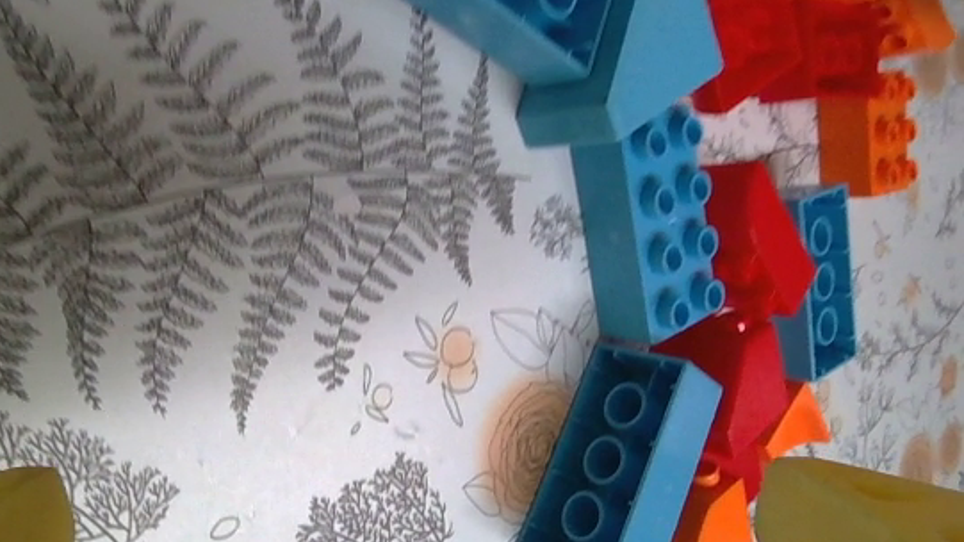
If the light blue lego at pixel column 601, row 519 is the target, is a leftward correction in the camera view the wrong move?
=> yes
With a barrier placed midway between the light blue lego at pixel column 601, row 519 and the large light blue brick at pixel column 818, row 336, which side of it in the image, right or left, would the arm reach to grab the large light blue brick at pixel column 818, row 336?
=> right
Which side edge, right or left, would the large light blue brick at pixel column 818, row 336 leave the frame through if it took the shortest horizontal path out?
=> right
